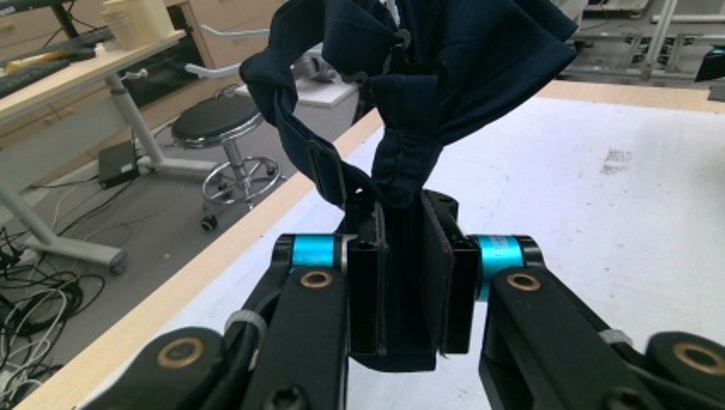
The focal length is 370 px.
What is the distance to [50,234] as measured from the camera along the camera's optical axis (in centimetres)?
141.3

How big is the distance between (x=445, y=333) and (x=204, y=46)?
9.460 feet

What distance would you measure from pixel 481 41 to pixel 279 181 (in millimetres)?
1527

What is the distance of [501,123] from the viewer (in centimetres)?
49.6

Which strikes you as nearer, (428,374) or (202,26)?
(428,374)

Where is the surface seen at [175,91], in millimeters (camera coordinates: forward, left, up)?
(2483, 1253, 756)

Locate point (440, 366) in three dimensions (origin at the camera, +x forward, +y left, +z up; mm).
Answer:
(253, -54, -112)

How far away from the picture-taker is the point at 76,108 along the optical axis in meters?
1.48

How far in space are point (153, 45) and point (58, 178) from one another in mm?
1235

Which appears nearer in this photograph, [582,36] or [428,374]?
[428,374]

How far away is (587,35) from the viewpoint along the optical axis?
2.30 m

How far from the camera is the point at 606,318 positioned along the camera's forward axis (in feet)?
0.85

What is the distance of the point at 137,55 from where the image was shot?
1241 mm

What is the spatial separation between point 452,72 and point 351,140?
46.5 cm

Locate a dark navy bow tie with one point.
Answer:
[428, 77]

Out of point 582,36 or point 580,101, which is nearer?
point 580,101

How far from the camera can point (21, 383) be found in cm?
104.7

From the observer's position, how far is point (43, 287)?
132.7 cm
